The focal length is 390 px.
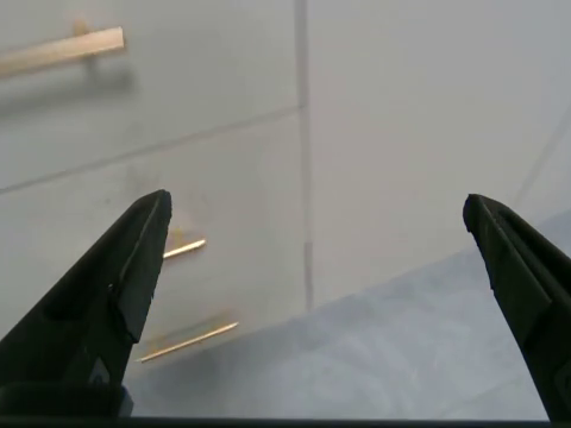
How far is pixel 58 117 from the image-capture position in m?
0.346

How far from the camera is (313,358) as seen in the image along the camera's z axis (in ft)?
2.481

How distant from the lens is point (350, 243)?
0.674 metres

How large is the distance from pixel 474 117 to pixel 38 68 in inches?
21.04

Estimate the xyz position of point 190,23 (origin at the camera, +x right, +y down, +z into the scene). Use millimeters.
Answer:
(-81, -164, 333)

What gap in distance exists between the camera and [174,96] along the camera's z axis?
1.227 feet

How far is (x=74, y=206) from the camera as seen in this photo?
0.417 meters

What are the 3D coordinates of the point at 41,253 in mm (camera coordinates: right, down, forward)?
(-278, 45, 445)

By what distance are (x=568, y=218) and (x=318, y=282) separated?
64.5cm

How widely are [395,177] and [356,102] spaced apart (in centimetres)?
17.2

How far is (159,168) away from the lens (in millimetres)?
426

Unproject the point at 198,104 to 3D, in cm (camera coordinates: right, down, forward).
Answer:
(-8.7, -11.0, 39.0)

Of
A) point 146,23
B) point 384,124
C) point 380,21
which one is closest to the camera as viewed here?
point 146,23

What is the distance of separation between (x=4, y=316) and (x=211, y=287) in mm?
268

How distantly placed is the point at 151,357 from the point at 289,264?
0.305 m

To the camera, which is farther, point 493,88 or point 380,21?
point 493,88

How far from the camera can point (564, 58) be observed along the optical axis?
0.541 metres

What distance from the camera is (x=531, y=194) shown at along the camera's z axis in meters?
0.800

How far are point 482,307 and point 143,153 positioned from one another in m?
0.751

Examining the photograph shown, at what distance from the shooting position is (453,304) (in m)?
0.826

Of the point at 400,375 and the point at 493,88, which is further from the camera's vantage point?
the point at 400,375

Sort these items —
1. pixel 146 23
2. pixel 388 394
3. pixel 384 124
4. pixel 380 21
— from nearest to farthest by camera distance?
pixel 146 23, pixel 380 21, pixel 384 124, pixel 388 394

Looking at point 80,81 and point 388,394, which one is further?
point 388,394
